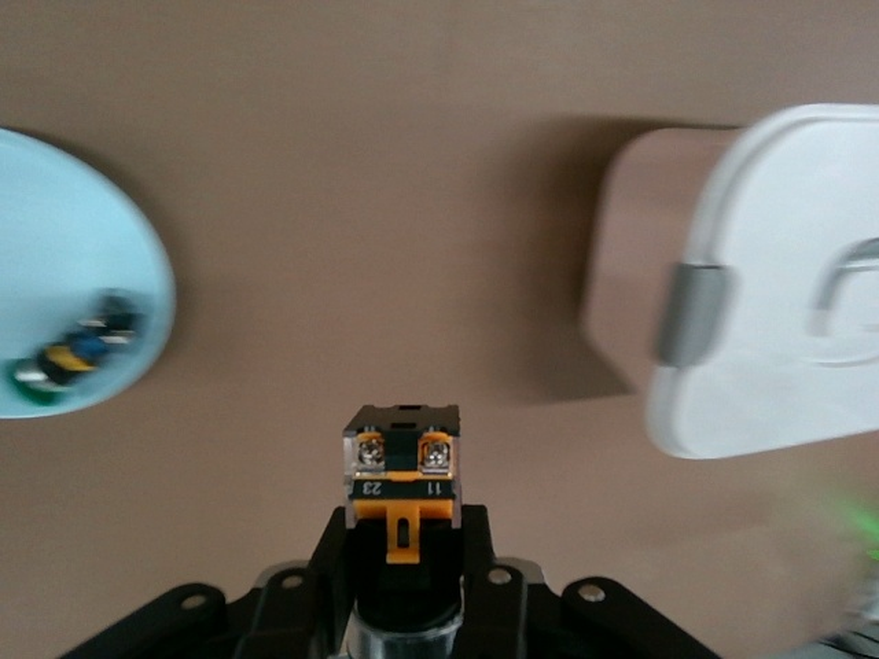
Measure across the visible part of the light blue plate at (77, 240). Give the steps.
Actual size ≈ 15.7 cm
Edges: (87, 166), (87, 405)
Apparent size = 405 − 166 = 239 px
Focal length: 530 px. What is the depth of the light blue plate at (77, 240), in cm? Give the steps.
Depth = focal length × actual size / apparent size = 530 × 15.7 / 239 = 34.8 cm
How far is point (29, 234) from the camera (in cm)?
32.1
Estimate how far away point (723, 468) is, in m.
0.642
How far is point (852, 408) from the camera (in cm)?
39.1
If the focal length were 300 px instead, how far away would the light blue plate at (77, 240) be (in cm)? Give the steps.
Depth = focal length × actual size / apparent size = 300 × 15.7 / 239 = 19.7 cm
